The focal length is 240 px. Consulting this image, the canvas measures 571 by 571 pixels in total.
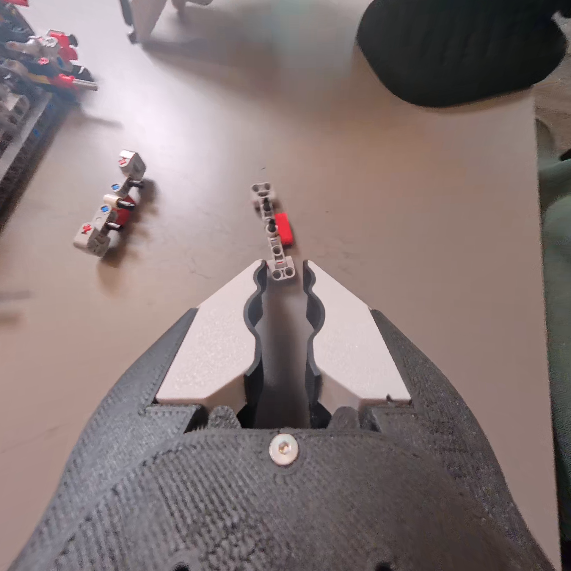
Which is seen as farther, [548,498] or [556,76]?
[556,76]

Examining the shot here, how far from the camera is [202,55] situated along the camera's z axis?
20.9cm

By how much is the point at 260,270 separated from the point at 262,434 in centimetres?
8.0

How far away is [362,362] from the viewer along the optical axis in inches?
2.90

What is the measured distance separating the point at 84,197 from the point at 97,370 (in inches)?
4.60

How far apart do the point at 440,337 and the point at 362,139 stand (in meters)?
0.162

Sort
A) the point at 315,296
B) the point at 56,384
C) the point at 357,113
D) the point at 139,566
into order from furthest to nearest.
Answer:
the point at 357,113 > the point at 56,384 > the point at 315,296 > the point at 139,566

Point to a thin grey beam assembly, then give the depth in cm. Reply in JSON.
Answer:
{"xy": [271, 228], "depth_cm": 16.2}

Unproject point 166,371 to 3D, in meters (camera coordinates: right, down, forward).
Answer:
(-0.035, 0.025, 0.070)

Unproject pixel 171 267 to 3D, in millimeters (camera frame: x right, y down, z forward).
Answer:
(-74, -12, 156)

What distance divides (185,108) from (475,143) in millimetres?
241

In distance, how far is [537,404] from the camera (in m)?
0.147

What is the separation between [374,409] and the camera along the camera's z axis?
6.2 cm

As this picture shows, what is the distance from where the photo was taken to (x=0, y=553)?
0.367 ft

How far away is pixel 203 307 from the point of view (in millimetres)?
95

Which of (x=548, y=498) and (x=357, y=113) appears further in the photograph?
(x=357, y=113)

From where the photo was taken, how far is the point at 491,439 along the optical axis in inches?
5.51

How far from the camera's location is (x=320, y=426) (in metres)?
0.136
